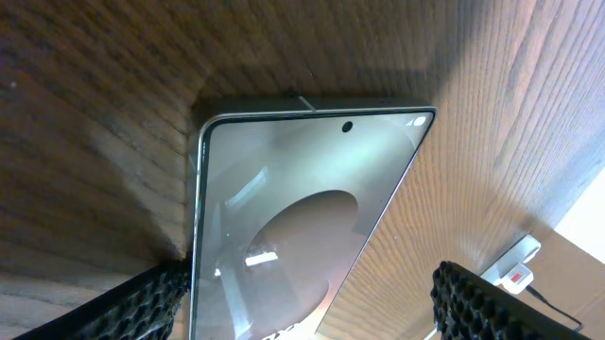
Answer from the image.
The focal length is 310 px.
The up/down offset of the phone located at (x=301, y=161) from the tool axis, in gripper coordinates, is 0.037 metres up.
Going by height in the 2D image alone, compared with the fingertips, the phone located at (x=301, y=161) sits higher.
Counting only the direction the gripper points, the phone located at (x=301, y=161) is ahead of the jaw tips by 0.006 metres.
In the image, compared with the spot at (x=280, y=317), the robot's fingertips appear higher.
